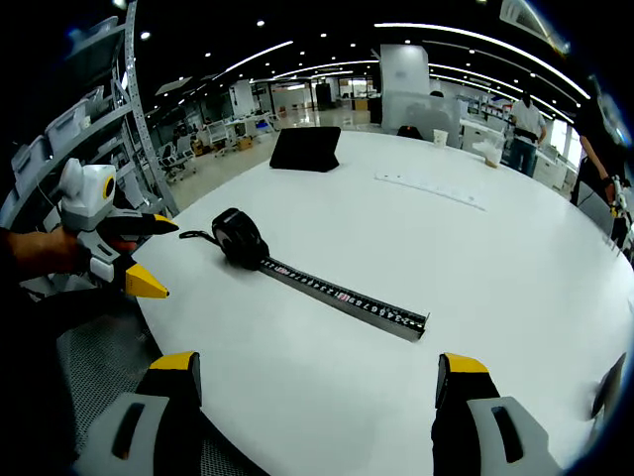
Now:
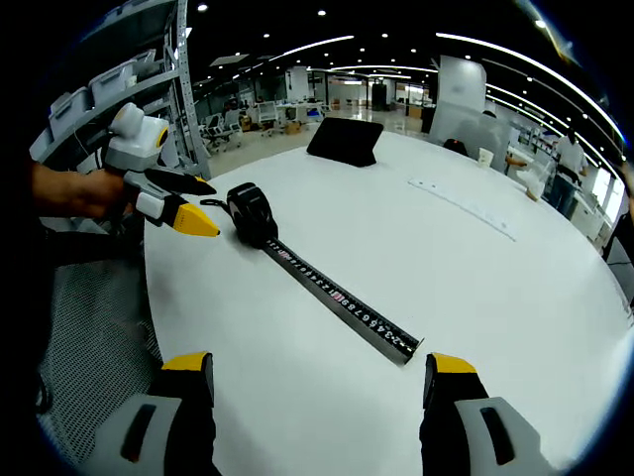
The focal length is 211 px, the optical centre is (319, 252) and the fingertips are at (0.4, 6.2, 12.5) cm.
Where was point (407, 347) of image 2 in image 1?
[417, 324]
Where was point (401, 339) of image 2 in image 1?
[410, 319]
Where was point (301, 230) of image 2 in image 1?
[291, 243]
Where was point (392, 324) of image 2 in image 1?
[399, 309]
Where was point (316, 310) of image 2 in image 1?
[324, 313]
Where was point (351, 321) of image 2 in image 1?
[361, 315]
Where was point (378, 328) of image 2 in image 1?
[388, 315]
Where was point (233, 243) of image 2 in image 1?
[226, 270]
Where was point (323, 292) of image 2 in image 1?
[328, 296]
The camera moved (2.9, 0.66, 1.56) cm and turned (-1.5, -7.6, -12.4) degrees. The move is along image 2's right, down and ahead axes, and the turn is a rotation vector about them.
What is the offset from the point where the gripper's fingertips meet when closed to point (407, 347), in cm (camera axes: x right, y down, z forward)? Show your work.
Same point in image 1: (417, 324)
Lens distortion: large, but it has little effect on this depth
With the camera's turn undone = (417, 324) rotated by (1.5, 7.6, 12.4) degrees = (433, 346)
Disparity in x = 433 - 407 = 26 px
Pixels from centre = 433 - 319 = 114 px
Depth = (focal length × move right - pixels from centre × move ahead) / disparity = (211 × 2.9 - 114 × 1.56) / 26 = (611.9 - 177.84) / 26 = 434.06 / 26 = 16.7 cm
Right of the camera ≈ 8.1 cm
Down from the camera ≈ 8.7 cm
From the fingertips = (right, down, depth) - fingertips = (8.1, 8.7, 16.7) - (0.4, 6.2, 12.5) = (7.7, 2.5, 4.2) cm
Between the fingers? no
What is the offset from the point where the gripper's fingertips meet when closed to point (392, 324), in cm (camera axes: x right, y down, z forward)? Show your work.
Same point in image 1: (399, 309)
Lens distortion: small
With the camera's turn undone = (399, 309) rotated by (1.5, 7.6, 12.4) degrees = (417, 326)
Disparity in x = 417 - 392 = 25 px
Pixels from centre = 417 - 319 = 98 px
Depth = (focal length × move right - pixels from centre × move ahead) / disparity = (211 × 2.9 - 98 × 1.56) / 25 = (611.9 - 152.88) / 25 = 459.02 / 25 = 18.4 cm
Right of the camera ≈ 7.0 cm
Down from the camera ≈ 6.9 cm
From the fingertips = (right, down, depth) - fingertips = (7.0, 6.9, 18.4) - (0.4, 6.2, 12.5) = (6.6, 0.7, 5.9) cm
Between the fingers? no
